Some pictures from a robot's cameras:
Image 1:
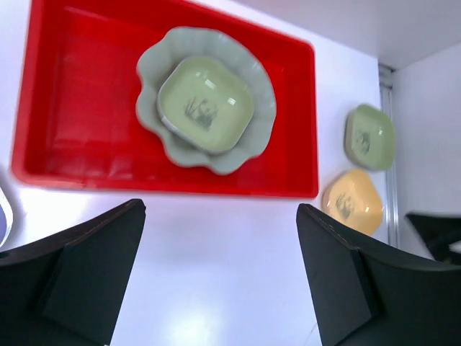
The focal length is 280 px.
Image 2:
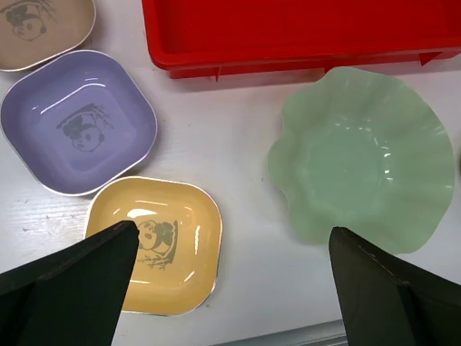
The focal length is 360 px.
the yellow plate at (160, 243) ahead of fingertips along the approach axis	13.2 cm
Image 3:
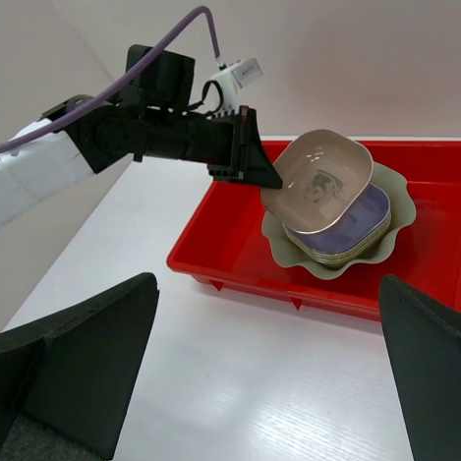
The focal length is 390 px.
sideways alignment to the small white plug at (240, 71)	left 4.7 cm
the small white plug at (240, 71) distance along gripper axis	37.3 cm
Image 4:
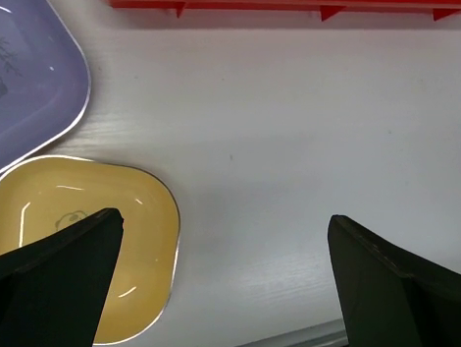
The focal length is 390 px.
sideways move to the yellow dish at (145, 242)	left 7.6 cm
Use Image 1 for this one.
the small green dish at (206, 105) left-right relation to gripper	left
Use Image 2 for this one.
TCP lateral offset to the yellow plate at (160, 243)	left 9.4 cm
